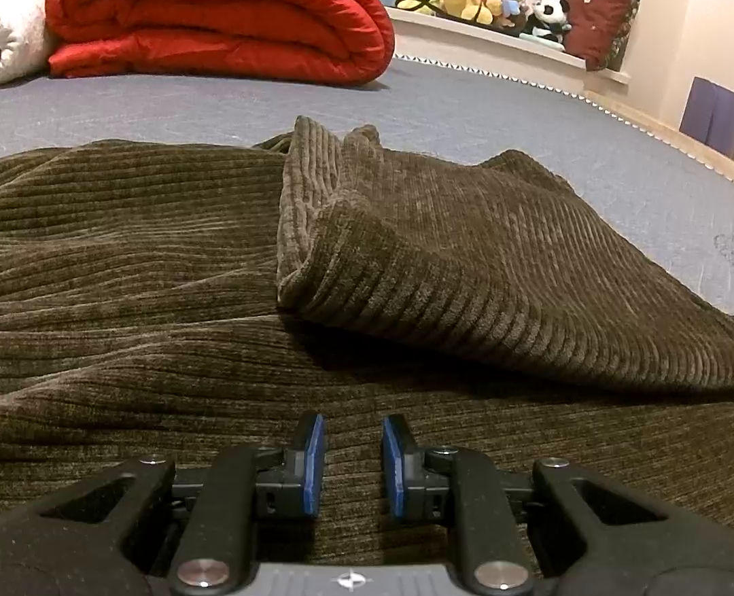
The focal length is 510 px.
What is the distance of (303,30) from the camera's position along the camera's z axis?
0.724m

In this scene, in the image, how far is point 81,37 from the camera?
648 mm

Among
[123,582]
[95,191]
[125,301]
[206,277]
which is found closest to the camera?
[123,582]

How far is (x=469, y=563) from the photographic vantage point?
62 mm

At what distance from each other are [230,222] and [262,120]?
0.295 m

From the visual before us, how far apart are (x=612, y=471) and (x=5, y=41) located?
0.880 m

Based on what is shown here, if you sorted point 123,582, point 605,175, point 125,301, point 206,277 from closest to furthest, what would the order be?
point 123,582
point 125,301
point 206,277
point 605,175

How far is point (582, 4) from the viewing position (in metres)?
1.369

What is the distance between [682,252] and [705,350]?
0.250 metres

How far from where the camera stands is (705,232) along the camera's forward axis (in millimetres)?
499

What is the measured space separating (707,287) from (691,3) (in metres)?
1.614

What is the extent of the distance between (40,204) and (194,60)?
604mm

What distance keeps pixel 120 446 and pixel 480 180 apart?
0.247 m

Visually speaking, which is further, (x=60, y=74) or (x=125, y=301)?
(x=60, y=74)

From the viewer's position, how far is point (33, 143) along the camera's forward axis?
0.384 meters

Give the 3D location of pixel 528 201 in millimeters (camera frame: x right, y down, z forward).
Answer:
(97, -58, 289)

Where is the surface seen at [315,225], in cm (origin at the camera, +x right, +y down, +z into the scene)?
(-1.8, -2.6, 18.2)

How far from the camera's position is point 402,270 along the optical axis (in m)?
0.175

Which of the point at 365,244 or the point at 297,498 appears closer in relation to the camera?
the point at 297,498

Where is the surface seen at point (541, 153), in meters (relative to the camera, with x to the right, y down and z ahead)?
(0.227, -0.187, 0.614)

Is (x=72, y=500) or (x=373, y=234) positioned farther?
(x=373, y=234)

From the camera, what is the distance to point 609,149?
2.575 ft

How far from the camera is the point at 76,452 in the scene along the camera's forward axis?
12.3cm
